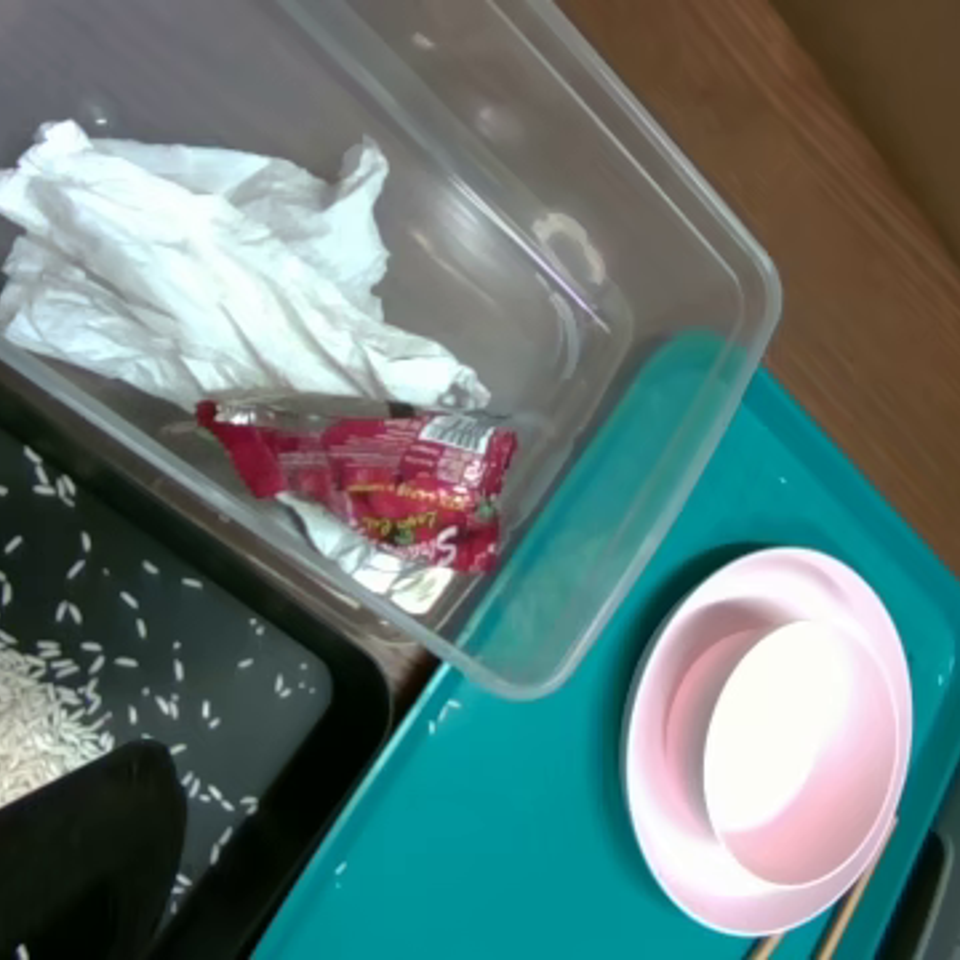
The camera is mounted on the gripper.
Tell me how much farther the gripper must advance to line up with the white tissue at [198, 257].
1) 5.0 inches
2) 8.0 inches
2)
Is the round pink plate at [777, 588] at a distance of less than 30 inches from the tips of the gripper fingers?
1) Yes
2) No
1)
How much left-right adjustment before the fingers are lined up with the white tissue at [198, 257]?
1) left: 5.0 inches
2) right: 5.0 inches
1)
